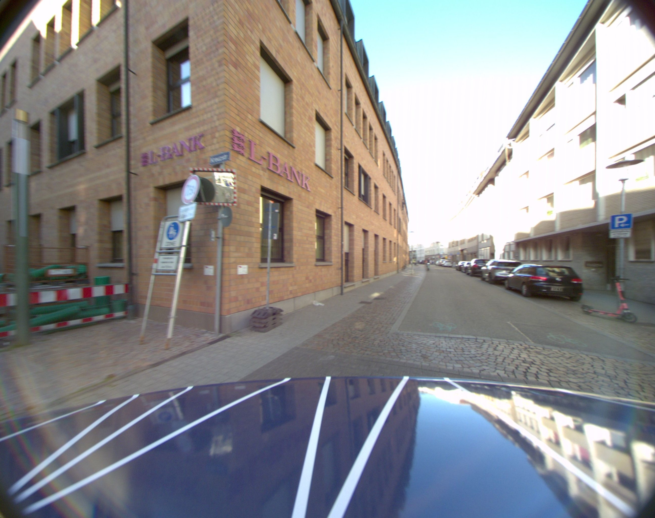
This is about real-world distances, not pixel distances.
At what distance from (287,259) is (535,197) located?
1867 centimetres

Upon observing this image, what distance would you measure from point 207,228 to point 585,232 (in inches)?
689

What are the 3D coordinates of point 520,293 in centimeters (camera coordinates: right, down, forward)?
(958, 159, 1148)

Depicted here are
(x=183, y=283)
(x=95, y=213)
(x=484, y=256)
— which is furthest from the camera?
(x=484, y=256)

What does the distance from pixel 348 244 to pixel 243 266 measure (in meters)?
6.11

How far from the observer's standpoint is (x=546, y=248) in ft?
51.8

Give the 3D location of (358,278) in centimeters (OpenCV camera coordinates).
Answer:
(173, 98, 1330)

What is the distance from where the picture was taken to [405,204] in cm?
4471

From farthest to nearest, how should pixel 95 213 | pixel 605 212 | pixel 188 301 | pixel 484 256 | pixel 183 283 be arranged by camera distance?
pixel 484 256
pixel 605 212
pixel 95 213
pixel 188 301
pixel 183 283

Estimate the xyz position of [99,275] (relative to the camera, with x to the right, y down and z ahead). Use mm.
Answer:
(-7096, 415, 7131)

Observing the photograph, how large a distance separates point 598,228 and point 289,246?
13.8 metres

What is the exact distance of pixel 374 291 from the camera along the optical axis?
12.5m

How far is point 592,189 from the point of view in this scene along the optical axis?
1149cm

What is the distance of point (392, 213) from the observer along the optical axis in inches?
926

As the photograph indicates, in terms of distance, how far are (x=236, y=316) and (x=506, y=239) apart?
27124mm

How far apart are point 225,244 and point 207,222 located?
25.0 inches

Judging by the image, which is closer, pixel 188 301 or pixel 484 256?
pixel 188 301

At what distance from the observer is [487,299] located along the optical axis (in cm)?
940

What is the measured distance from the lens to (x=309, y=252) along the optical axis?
8.19 meters

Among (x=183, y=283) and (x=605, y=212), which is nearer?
(x=183, y=283)

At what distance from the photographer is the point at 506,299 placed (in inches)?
367

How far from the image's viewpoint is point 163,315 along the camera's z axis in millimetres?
5733

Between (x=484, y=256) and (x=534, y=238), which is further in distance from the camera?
(x=484, y=256)
